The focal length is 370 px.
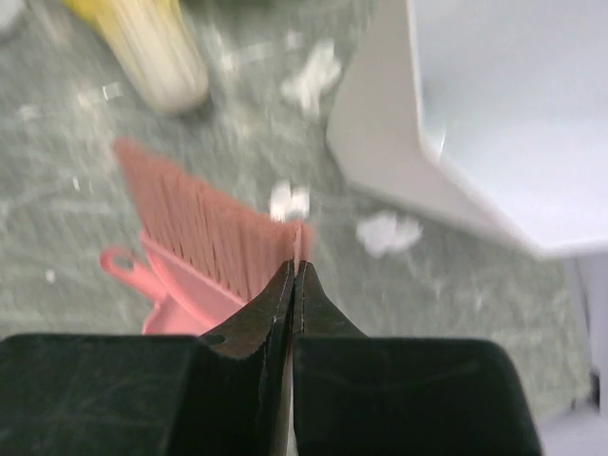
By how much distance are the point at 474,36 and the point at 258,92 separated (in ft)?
0.770

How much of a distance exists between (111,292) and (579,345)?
2.129ft

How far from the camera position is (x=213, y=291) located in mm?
202

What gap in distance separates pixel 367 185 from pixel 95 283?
1.062 feet

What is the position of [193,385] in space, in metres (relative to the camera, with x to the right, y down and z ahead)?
(-0.011, 0.015, 0.035)

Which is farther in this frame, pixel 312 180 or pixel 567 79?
pixel 312 180

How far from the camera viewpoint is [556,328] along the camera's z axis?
541mm

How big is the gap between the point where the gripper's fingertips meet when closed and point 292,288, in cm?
3.3

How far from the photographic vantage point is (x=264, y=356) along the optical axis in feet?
0.215

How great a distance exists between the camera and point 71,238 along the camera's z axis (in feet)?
1.356

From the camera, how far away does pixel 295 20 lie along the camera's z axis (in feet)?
1.441

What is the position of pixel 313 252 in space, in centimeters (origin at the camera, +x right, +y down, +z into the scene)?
(0.4, 3.3, 46.6)

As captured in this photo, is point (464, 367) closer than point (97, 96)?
Yes

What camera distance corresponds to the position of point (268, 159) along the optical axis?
446mm

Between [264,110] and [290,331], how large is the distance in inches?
15.07

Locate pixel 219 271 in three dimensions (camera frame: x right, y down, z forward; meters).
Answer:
(-0.046, 0.023, 0.189)

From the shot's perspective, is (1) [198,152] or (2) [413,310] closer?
(1) [198,152]

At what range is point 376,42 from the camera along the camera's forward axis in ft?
0.731

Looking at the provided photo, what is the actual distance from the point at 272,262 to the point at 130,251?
0.334 m

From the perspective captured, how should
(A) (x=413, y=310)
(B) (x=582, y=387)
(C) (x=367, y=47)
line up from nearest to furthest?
(C) (x=367, y=47) < (A) (x=413, y=310) < (B) (x=582, y=387)

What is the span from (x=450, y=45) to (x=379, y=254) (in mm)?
249

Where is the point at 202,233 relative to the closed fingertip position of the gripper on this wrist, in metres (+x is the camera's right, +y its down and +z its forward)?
(-0.047, -0.015, 0.031)

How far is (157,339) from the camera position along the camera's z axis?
0.036 m

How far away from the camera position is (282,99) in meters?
0.442

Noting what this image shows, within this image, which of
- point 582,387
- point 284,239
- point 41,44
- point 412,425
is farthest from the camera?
point 582,387

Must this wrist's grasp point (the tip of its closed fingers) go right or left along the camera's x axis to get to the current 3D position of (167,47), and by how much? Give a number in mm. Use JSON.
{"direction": "left", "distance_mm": 129}

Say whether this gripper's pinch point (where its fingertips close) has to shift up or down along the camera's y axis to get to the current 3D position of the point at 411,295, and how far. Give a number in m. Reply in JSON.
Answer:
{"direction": "down", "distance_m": 0.074}
